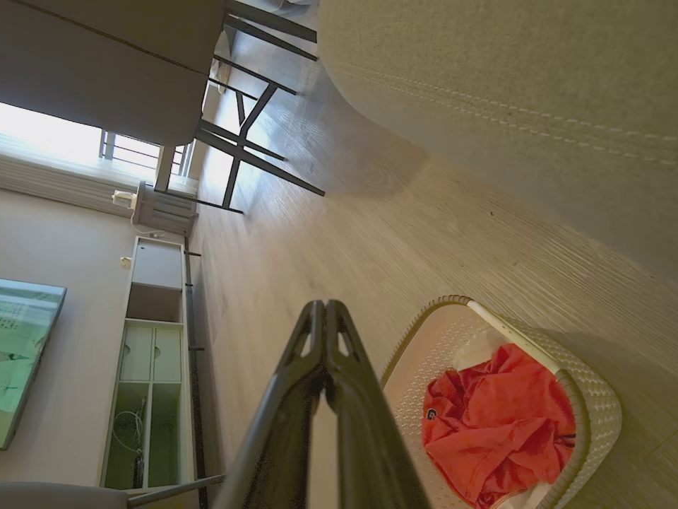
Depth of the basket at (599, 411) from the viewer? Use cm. The basket at (599, 411) lies at roughly 32.2 cm from the camera.
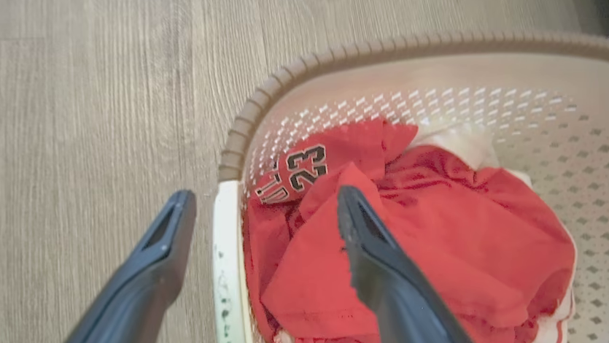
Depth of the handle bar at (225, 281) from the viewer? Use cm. The handle bar at (225, 281) lies at roughly 15.3 cm from the camera.
